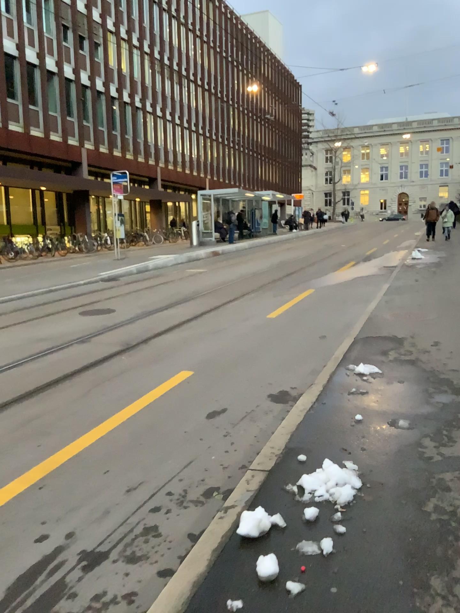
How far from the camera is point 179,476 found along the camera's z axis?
3.25m

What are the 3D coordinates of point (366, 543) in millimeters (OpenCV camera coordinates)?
(631, 1119, 2342)

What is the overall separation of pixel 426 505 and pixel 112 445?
2194 mm

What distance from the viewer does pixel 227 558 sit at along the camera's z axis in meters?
2.32

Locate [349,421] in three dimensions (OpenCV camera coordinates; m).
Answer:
(0.88, 0.88, 3.71)

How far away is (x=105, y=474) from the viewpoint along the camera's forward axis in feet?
10.9

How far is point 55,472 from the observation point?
3371 mm

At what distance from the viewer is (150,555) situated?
2.52 meters

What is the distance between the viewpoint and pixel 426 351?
4.97 m

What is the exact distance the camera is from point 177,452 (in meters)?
3.60

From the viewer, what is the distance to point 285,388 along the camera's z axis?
4.78m

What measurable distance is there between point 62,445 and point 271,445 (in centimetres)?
155

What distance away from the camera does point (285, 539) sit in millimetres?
2400

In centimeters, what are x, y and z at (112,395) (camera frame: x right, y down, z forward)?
(-110, 90, 484)

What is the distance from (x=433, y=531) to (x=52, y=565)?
5.99ft

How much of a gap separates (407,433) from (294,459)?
82 cm
